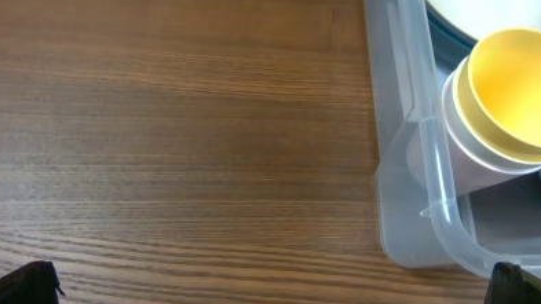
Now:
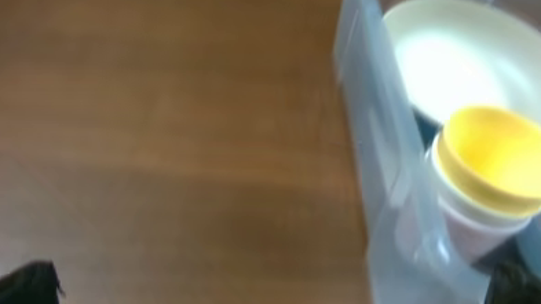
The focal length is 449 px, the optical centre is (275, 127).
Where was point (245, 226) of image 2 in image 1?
[252, 145]
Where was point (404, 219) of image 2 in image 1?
[415, 162]
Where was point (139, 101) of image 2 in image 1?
[131, 2]
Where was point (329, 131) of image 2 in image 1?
[343, 30]
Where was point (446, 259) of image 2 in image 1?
[450, 224]
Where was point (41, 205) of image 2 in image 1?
[42, 131]
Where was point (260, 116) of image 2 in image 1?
[266, 14]
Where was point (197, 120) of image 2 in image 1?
[196, 23]
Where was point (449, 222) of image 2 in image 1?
[464, 161]
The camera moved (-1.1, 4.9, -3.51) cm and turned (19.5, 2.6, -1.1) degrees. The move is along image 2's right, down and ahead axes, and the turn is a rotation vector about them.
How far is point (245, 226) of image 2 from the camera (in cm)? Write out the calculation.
In image 1: (252, 145)
Lens distortion: small
With the camera's turn undone = (252, 145) rotated by (-19.5, -2.6, 1.1) degrees = (227, 306)
Disparity in y = 306 - 226 = 80 px
Pixels from centre = 306 - 127 = 179 px
Depth = (focal length * move down - pixels from centre * move ahead) / disparity = (449 * 4.9 - 179 * (-3.51)) / 80 = (2200.1 - (-628.29)) / 80 = 2828.39 / 80 = 35.4 cm
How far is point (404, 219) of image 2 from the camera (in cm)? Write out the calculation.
In image 1: (415, 162)
Lens distortion: small
With the camera's turn undone = (415, 162) rotated by (-19.5, -2.6, 1.1) degrees = (402, 328)
Disparity in y = 328 - 219 = 109 px
Pixels from centre = 328 - 127 = 201 px
Depth = (focal length * move down - pixels from centre * move ahead) / disparity = (449 * 4.9 - 201 * (-3.51)) / 109 = (2200.1 - (-705.51)) / 109 = 2905.61 / 109 = 26.7 cm
